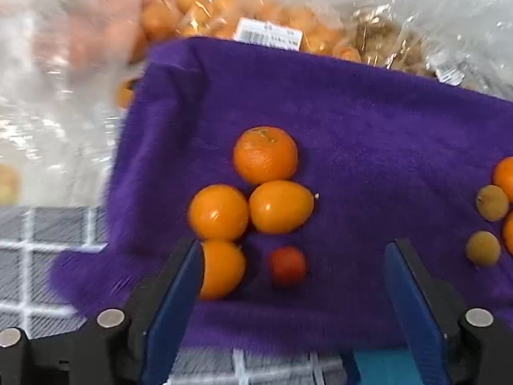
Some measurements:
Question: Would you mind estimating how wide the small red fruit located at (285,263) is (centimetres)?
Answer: 2.0 cm

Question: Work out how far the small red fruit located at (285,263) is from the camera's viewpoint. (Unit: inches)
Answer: 7.7 in

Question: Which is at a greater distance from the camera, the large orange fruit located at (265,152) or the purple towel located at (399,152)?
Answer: the purple towel

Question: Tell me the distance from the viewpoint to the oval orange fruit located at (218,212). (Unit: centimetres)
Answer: 19.6 cm

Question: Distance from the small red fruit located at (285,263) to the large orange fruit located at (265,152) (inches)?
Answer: 2.7 in

